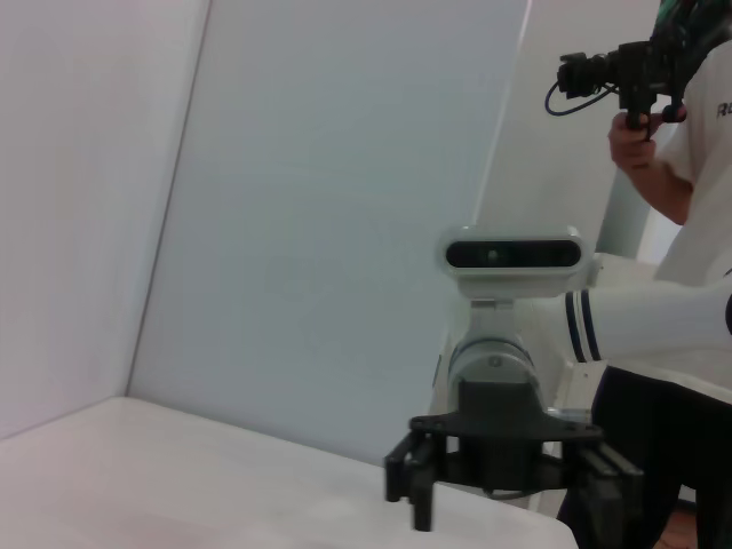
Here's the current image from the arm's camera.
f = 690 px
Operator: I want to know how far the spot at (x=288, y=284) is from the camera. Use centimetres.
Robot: 86.7cm.
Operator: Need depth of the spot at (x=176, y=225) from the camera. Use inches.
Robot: 34.5in.
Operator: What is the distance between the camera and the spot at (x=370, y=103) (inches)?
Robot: 33.5in.
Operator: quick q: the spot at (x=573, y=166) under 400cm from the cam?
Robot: Yep.
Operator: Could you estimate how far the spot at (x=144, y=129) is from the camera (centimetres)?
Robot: 77.9cm.
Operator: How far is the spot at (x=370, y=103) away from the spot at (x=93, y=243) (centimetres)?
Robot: 36.1cm.
